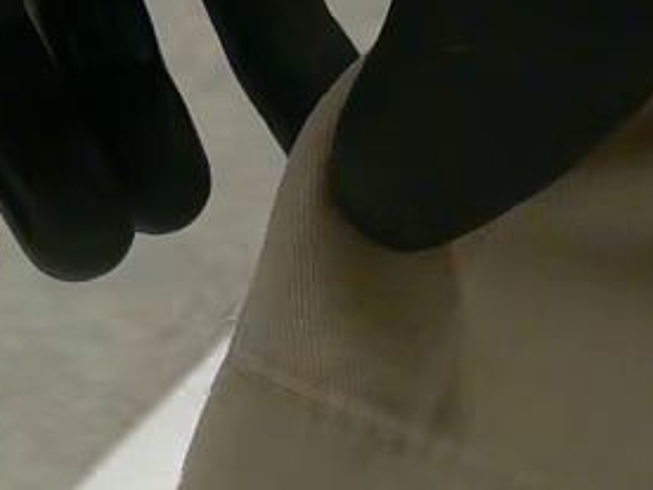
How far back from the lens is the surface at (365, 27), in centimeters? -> 59.6 cm
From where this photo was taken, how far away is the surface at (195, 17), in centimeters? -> 55.8 cm
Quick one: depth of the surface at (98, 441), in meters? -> 0.574 m
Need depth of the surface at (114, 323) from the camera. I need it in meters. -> 0.567 m
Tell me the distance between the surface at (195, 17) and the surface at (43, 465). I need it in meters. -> 0.293 m
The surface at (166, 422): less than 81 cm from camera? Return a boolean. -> true
